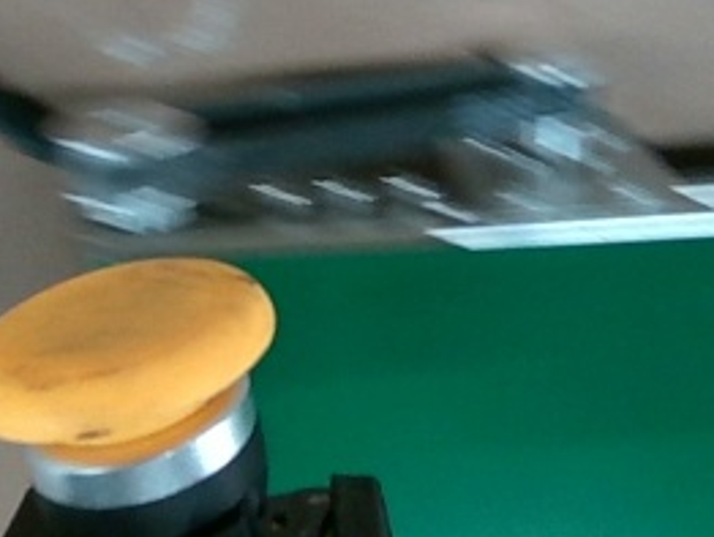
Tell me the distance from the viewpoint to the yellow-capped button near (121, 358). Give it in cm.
About 13.0 cm.
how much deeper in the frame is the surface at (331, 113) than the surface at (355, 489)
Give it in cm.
About 8.2 cm.
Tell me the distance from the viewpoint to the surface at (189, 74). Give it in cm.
About 27.9 cm.
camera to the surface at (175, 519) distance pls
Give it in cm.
About 12.9 cm.
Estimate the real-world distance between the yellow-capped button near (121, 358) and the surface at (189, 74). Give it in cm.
About 16.3 cm.
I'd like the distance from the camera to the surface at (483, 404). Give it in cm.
About 25.4 cm.
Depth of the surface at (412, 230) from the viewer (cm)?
About 23.2 cm.
